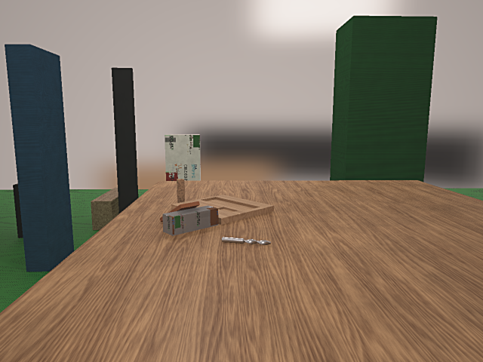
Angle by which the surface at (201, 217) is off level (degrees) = 90
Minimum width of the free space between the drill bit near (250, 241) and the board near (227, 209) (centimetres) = 9.6
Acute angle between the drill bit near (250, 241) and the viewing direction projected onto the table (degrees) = 78
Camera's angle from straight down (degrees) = 81
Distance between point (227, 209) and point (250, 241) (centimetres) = 19.9
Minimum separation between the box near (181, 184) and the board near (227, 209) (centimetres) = 1.5
